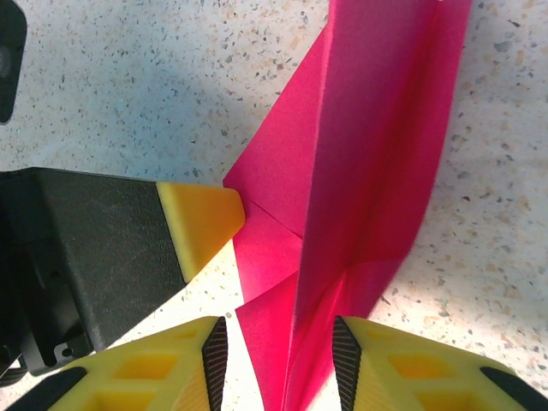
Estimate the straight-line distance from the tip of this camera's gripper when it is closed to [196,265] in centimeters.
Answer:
3.8

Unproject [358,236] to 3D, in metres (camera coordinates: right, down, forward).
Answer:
(0.031, 0.010, 0.125)

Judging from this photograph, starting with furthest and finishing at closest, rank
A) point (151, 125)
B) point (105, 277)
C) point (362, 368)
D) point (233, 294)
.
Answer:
point (151, 125) > point (233, 294) > point (105, 277) > point (362, 368)

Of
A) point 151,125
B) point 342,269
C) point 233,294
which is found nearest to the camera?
point 342,269

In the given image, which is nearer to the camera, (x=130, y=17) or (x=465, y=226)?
(x=465, y=226)

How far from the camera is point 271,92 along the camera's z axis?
0.151m

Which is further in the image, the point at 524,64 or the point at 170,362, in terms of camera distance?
the point at 524,64

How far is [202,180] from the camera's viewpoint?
173mm

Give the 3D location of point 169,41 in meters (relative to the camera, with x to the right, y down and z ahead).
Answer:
(-0.057, -0.090, 0.179)

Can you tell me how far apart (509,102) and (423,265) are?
0.062 metres

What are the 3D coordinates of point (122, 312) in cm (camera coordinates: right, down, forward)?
(-4.8, 3.2, 10.4)

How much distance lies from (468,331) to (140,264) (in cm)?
11.5

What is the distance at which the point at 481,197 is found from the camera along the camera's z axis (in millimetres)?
114

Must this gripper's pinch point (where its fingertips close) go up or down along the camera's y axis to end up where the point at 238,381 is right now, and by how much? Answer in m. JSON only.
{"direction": "down", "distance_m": 0.052}

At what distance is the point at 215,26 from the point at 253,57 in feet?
0.098

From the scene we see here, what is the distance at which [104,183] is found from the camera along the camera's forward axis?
0.100 m

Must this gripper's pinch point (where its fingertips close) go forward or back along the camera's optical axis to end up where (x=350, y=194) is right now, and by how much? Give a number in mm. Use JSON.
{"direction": "forward", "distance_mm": 19}

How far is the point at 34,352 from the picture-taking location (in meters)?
0.100

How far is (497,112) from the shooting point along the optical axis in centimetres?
11.1

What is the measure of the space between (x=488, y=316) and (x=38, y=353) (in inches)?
5.75

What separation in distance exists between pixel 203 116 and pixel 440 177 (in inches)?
4.50

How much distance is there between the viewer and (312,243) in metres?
0.109

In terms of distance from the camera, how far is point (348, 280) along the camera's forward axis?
0.433 ft

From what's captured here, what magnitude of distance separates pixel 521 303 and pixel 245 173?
11.7cm

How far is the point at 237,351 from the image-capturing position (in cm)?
16.6

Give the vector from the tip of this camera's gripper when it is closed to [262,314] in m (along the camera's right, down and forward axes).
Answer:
(-0.007, 0.014, 0.060)

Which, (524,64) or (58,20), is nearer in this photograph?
(524,64)
